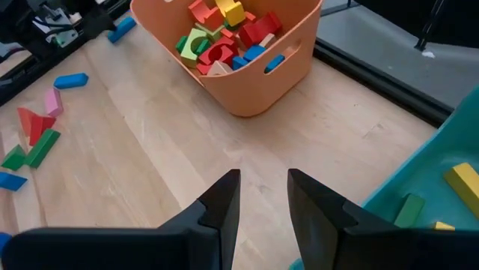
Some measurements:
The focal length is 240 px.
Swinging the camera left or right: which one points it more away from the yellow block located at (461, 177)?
left
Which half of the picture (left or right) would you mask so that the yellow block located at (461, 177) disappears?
right
